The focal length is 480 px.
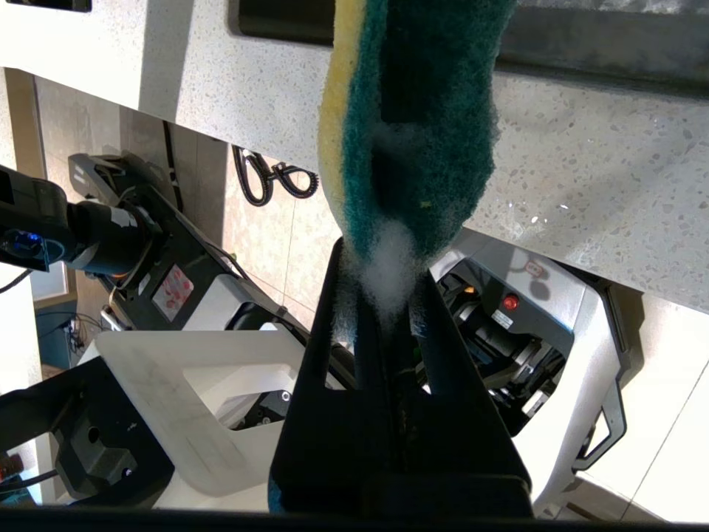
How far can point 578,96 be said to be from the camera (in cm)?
27.0

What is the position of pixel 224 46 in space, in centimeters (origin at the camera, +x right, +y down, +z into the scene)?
(-12.5, -21.1, 45.2)

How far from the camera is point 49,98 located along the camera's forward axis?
268.3 centimetres

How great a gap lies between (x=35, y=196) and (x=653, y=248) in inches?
20.55

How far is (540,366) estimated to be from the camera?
1037mm

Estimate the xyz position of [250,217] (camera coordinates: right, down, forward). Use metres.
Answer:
(-0.391, -0.182, 1.778)

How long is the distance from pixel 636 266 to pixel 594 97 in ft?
0.314

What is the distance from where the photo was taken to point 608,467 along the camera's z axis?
1.127 metres

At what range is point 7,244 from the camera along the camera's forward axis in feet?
1.452

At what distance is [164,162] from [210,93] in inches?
68.55

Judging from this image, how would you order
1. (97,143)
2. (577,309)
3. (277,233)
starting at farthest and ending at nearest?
1. (97,143)
2. (277,233)
3. (577,309)

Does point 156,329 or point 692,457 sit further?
point 692,457

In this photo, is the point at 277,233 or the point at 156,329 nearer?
the point at 156,329

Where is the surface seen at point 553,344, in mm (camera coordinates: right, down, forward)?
(381, 151, 930)

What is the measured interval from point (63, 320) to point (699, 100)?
356.5cm

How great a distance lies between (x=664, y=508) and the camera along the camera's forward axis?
1068 mm

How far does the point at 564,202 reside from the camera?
28.6 centimetres

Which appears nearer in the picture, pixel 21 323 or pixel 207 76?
pixel 207 76

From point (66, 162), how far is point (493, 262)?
2.538m

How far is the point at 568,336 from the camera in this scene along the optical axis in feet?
2.982

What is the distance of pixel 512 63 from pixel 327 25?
0.531 ft

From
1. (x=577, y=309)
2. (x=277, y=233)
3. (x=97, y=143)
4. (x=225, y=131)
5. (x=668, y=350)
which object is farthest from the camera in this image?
(x=97, y=143)

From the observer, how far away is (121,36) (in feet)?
1.863
